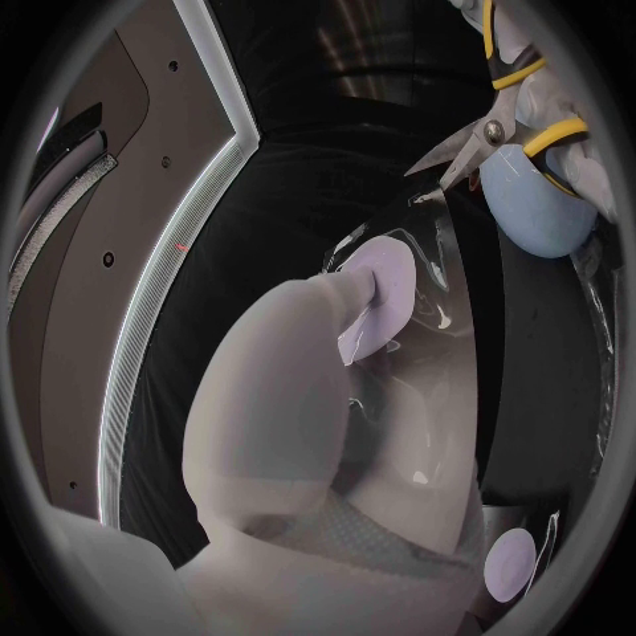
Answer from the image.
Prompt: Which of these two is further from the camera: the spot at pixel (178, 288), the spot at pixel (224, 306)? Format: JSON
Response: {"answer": "spot at pixel (178, 288)"}

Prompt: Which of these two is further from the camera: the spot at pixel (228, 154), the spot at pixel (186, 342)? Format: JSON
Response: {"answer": "spot at pixel (228, 154)"}

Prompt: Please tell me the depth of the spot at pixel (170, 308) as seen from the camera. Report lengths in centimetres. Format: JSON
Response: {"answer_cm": 98.0}

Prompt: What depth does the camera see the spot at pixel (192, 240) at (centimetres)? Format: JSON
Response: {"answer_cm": 111.3}

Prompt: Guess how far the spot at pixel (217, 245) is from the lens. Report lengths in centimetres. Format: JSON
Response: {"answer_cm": 102.3}

